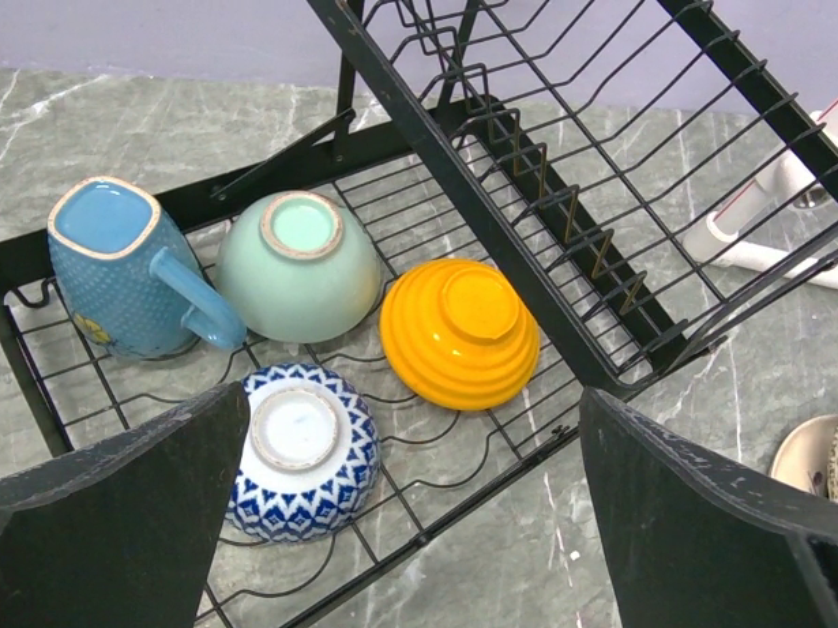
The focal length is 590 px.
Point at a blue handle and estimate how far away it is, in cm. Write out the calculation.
Position in the image: (210, 319)
Edges: (150, 261), (239, 345)
Apparent size = √((239 − 150)² + (345 − 261)²) = 122 px
True size ≈ 7.4 cm
Distance from the camera = focal length × true size ÷ apparent size = 590 × 7.4 ÷ 122 = 35.8 cm
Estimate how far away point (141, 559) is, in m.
0.096
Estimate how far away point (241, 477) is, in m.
0.331
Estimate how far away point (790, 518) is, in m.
0.070
